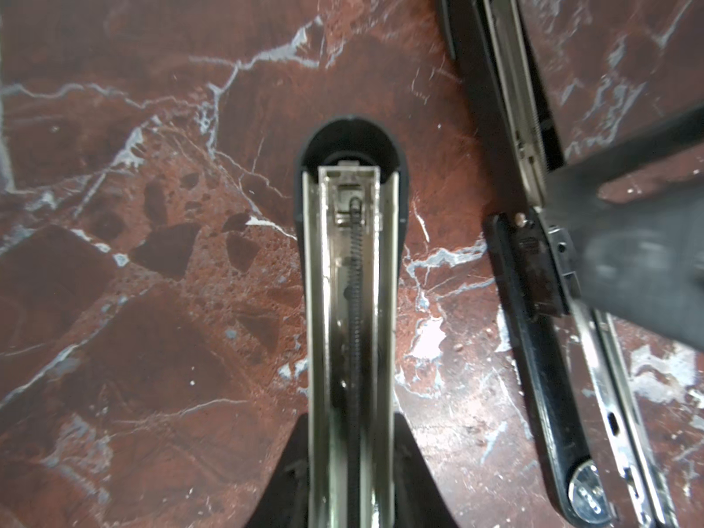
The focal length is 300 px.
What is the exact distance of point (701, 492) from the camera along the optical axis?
0.512ft

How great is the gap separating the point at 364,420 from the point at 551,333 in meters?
0.111

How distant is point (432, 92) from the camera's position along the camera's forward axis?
149 mm

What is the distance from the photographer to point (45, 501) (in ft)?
0.438

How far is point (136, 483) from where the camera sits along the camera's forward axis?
0.447ft

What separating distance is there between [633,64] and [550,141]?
89 millimetres

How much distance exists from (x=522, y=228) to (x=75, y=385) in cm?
21.0

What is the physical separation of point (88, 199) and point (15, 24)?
0.081 metres

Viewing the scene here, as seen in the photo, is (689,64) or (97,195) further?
(689,64)

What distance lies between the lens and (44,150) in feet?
0.445

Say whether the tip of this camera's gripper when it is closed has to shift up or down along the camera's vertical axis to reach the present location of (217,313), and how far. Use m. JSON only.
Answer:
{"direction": "up", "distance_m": 0.029}

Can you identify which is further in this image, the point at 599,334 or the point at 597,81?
the point at 597,81

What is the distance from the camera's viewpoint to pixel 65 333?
0.135 metres

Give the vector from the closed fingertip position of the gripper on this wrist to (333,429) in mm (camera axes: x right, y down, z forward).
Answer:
(-5, -12, -21)

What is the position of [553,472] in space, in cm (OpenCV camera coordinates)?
(9.9, 9.6, 14.4)

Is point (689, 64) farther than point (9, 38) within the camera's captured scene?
Yes

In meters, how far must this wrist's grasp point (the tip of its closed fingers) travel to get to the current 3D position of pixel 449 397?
0.073

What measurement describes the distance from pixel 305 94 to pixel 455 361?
0.471ft

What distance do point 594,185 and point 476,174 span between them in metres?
0.063

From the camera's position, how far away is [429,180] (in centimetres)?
14.9

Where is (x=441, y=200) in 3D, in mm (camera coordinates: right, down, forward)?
(45, -30, 149)

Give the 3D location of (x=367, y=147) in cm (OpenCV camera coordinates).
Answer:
(0.4, -2.7, 7.3)

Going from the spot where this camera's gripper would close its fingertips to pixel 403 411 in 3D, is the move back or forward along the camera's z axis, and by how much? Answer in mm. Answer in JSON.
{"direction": "forward", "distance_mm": 51}

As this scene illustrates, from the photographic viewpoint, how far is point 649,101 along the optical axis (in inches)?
6.21

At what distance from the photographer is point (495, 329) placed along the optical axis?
150 millimetres
